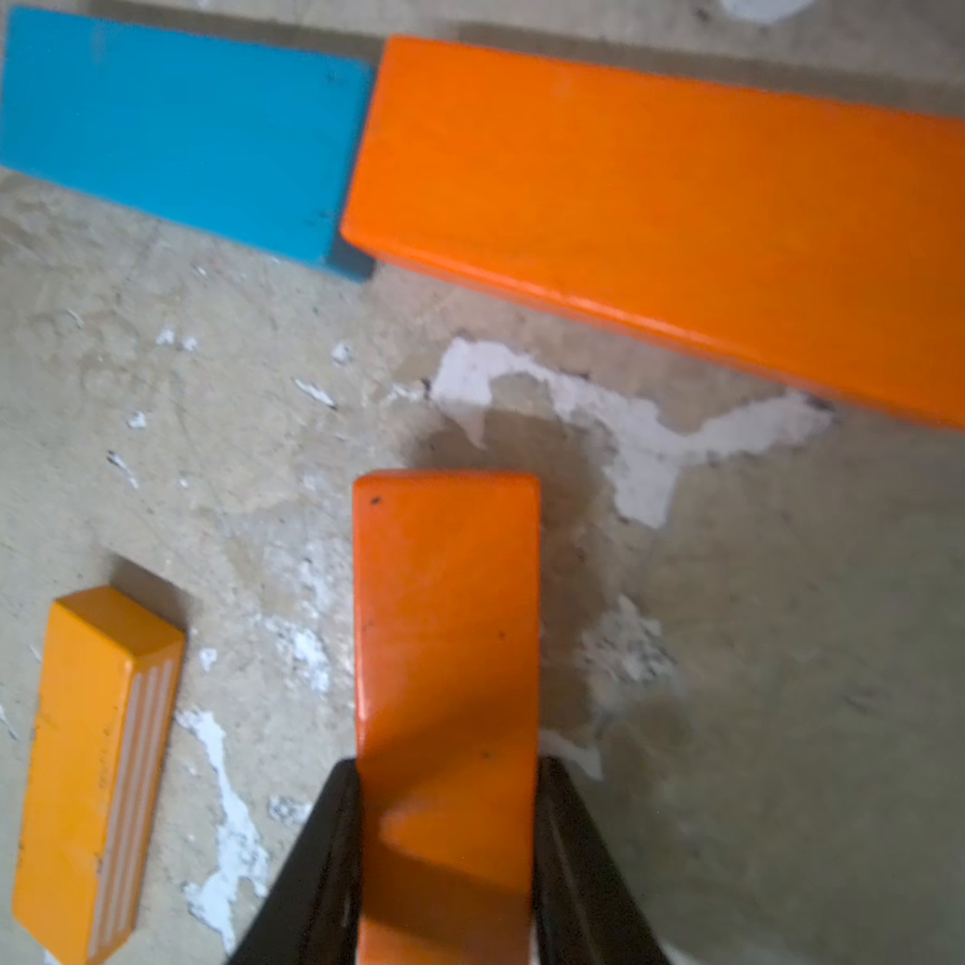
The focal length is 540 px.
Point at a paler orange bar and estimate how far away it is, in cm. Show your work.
Pixel: (101, 769)
Opposite edges: (29, 766), (158, 788)
Apparent span = √((158 - 29)² + (788 - 766)²) = 131 px
True span ≈ 3.1 cm
Distance = focal length · true span / apparent span = 540 · 3.1 / 131 = 12.8 cm
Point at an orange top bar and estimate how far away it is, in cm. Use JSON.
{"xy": [737, 226], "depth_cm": 6.7}
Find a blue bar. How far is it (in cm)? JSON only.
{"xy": [183, 133], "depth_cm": 9.6}
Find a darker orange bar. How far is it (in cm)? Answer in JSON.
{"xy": [447, 618], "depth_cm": 8.3}
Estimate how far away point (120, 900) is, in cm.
13.4
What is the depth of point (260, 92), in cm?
9.0
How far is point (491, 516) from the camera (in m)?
0.081
